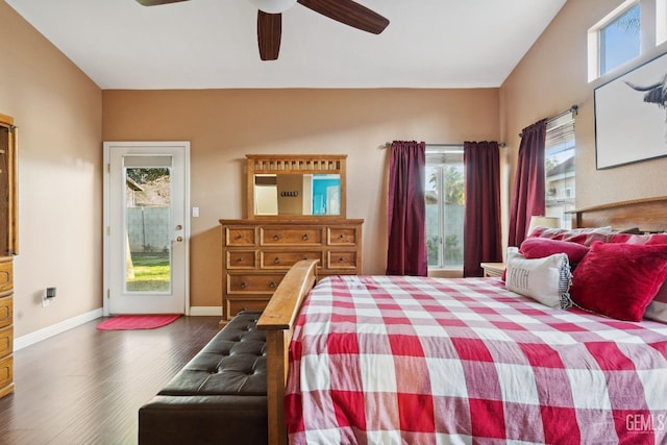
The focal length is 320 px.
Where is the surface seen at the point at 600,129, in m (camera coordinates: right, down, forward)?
(1.98, -0.69, 2.36)

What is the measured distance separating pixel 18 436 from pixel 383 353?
197 centimetres

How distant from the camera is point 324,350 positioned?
1.07 m

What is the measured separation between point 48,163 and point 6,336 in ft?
5.98

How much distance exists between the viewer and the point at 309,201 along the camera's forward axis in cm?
366

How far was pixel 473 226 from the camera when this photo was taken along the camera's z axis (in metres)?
3.68

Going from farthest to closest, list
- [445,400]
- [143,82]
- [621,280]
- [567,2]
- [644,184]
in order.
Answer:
[143,82], [567,2], [644,184], [621,280], [445,400]

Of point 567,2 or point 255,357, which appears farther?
point 567,2

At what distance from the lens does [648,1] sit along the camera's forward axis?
200cm

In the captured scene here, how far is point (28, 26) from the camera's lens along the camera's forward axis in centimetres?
288

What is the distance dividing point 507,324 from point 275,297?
926 mm

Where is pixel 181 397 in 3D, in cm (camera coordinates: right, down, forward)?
(-57, 66, 120)

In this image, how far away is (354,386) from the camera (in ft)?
3.33

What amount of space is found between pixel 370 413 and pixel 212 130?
3.63 m

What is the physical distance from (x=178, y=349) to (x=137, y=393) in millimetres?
703

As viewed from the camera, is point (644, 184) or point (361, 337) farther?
point (644, 184)

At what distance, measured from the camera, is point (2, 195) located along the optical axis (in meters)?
2.20

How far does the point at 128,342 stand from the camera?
287 centimetres

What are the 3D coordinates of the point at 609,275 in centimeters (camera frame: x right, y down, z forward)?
(121, 23, 139)

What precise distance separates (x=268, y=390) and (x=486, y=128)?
380 cm

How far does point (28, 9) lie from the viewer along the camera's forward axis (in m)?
2.77

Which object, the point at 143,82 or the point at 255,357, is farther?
the point at 143,82

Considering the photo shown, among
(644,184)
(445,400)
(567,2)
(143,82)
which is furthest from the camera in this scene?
(143,82)
